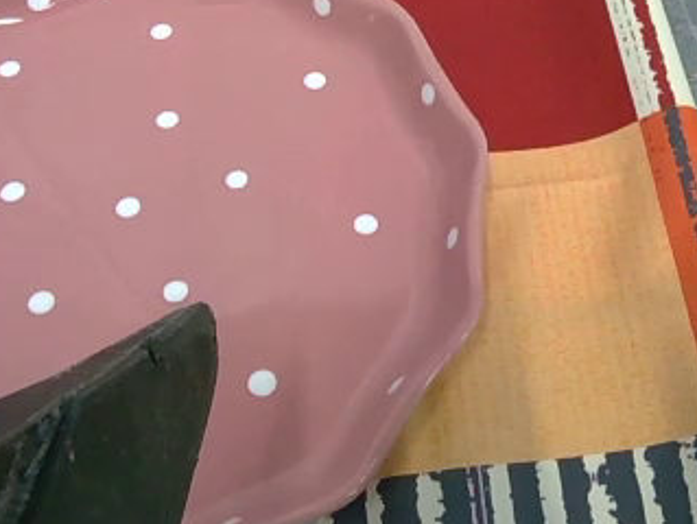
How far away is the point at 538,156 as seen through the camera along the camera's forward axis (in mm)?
247

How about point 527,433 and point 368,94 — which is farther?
point 368,94

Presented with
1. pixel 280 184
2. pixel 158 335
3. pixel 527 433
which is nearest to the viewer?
pixel 158 335

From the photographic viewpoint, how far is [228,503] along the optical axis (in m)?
0.20

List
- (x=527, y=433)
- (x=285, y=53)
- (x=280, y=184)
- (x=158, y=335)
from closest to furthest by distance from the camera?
(x=158, y=335), (x=527, y=433), (x=280, y=184), (x=285, y=53)

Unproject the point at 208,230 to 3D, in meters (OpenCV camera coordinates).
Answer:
(-0.036, -0.009, 0.234)

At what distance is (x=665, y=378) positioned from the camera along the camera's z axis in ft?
0.69

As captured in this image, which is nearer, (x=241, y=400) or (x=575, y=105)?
(x=241, y=400)

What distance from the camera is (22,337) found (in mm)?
224

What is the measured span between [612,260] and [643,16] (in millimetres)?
82

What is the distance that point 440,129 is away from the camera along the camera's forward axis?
9.22 inches

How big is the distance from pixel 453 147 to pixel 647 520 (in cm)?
10.7

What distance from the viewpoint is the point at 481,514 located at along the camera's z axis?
20.2 cm

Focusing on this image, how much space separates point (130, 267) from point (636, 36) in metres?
0.16

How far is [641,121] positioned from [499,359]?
8.3cm

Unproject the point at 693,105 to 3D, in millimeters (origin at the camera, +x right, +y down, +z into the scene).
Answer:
(100, -46, 237)

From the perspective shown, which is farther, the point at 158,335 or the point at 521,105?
the point at 521,105

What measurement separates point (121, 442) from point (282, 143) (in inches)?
5.58

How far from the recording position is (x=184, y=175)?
0.797 feet

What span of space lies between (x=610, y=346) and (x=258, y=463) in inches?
3.64

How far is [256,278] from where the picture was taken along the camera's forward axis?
0.744 feet

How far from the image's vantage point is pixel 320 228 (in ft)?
0.76

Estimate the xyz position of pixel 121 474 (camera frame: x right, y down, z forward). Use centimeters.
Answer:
(-2.9, 2.7, 11.6)
